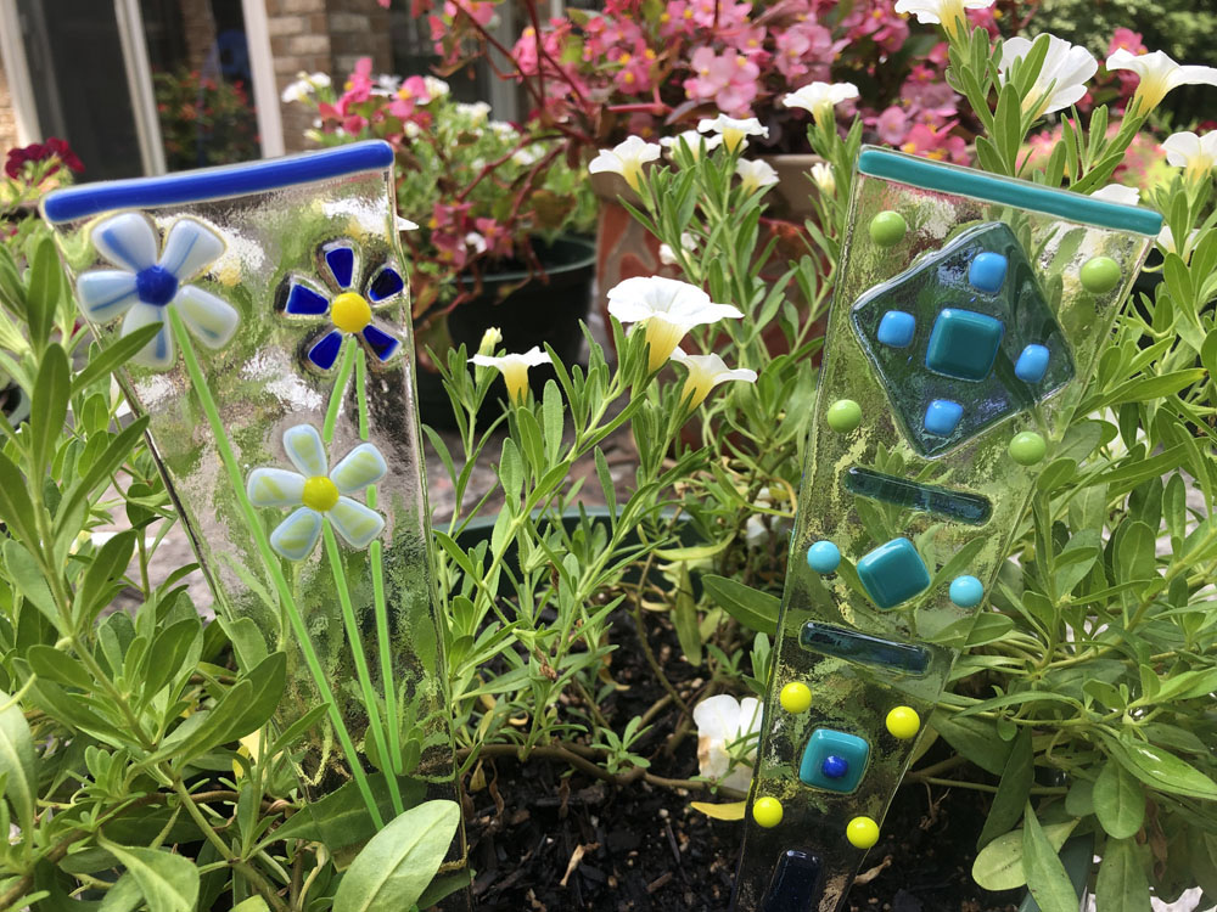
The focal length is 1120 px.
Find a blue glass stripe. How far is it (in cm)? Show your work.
Location: (217, 181)
Opposite edges: (41, 208), (392, 155)
Size in the image = sqrt((392 - 41)^2 + (208 - 155)^2) = 355 px
Actual size ≈ 5.6 cm
Distance from the camera = focal length * actual size / size in the image = 1120 * 5.6 / 355 = 17.7 cm
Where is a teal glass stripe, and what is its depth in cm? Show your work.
Location: (1007, 191)
Opposite edges: (858, 157), (1160, 225)
Size in the image = sqrt((1160 - 858)^2 + (225 - 157)^2) = 310 px
Actual size ≈ 5.1 cm
Distance from the camera = focal length * actual size / size in the image = 1120 * 5.1 / 310 = 18.4 cm
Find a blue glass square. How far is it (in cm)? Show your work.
Location: (964, 344)
Opposite edges: (925, 362), (1003, 326)
Size in the image = sqrt((1003 - 925)^2 + (362 - 326)^2) = 86 px
Actual size ≈ 1.5 cm
Distance from the camera = focal length * actual size / size in the image = 1120 * 1.5 / 86 = 19.5 cm
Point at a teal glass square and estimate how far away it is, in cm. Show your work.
Location: (837, 754)
Opposite edges: (798, 769), (869, 752)
Size in the image = sqrt((869 - 798)^2 + (769 - 752)^2) = 73 px
Actual size ≈ 1.5 cm
Distance from the camera = focal length * actual size / size in the image = 1120 * 1.5 / 73 = 23.0 cm
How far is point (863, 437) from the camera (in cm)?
20.6
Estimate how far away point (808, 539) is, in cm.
21.5
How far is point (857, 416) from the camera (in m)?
0.201
